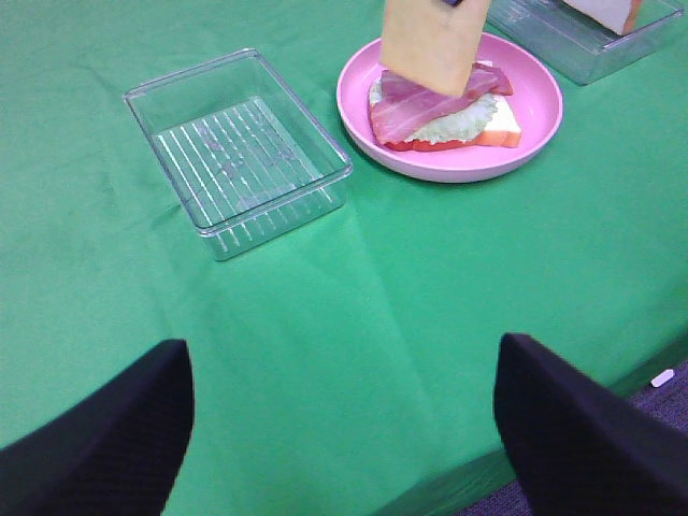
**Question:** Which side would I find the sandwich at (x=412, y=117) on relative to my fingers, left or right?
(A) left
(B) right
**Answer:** (B) right

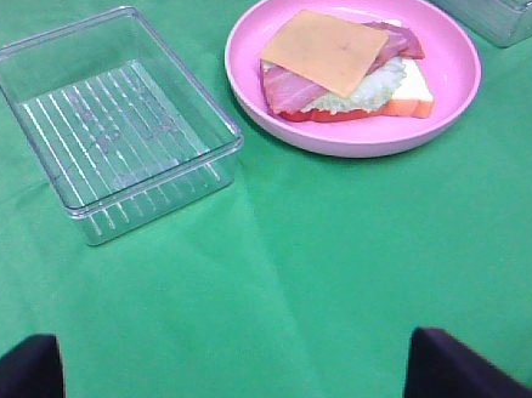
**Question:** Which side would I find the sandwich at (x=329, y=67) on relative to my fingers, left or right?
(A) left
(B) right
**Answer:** (B) right

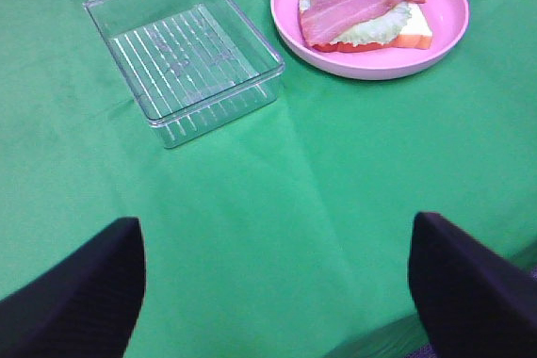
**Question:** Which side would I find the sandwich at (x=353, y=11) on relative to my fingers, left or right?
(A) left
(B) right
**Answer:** (B) right

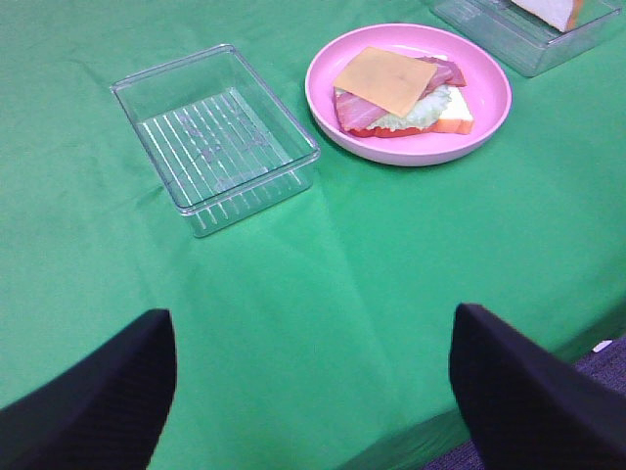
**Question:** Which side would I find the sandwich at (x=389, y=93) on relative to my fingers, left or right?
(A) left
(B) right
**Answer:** (B) right

